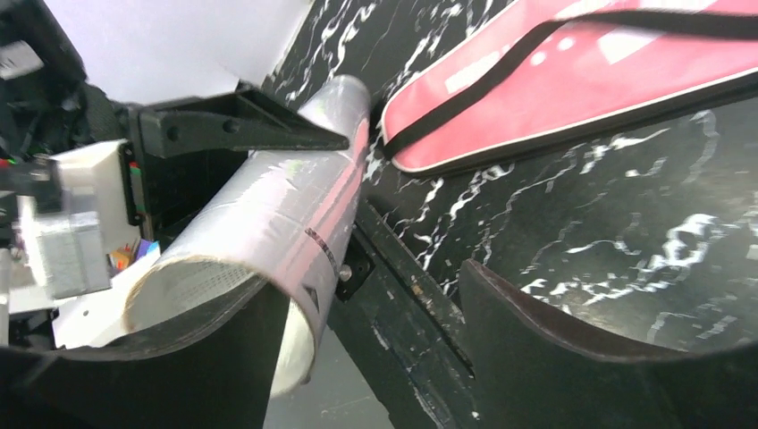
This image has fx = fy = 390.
In which direction and by how much should the end effector translate sideways to align with the tube located at <269, 231>? [centimeters] Round it.

left by 4

side-to-side offset of the black strap located at <733, 27> from fingertips
[centimeters] Round it.

right by 24

How much farther forward along the tool axis is the black strap located at <733, 27> than the fingertips? [centimeters] Round it.

19

what depth is the tube located at <269, 231> at
[centimeters] Round it.

14

